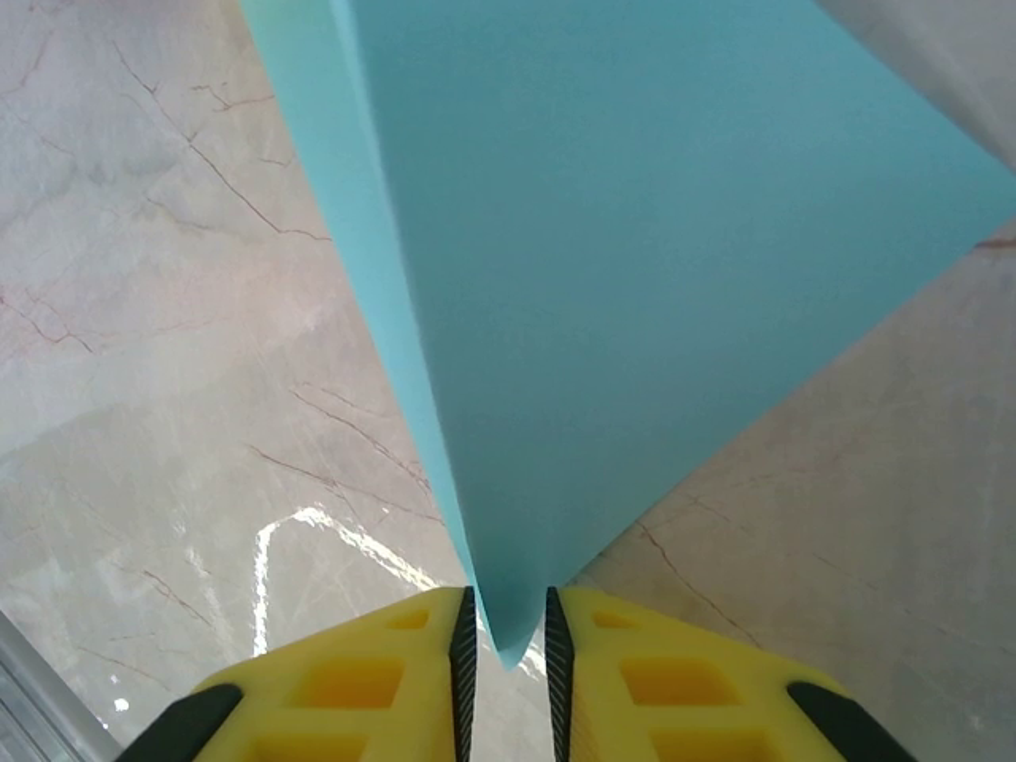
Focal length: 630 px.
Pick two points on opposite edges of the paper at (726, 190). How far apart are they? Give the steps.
Physical size ≈ 8.2 cm
Opposite edges: (372, 333), (932, 108)
Apparent size = √((932 - 372)² + (333 - 108)²) = 604 px
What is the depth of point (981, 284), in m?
0.063
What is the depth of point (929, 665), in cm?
7.4
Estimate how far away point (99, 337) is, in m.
0.164
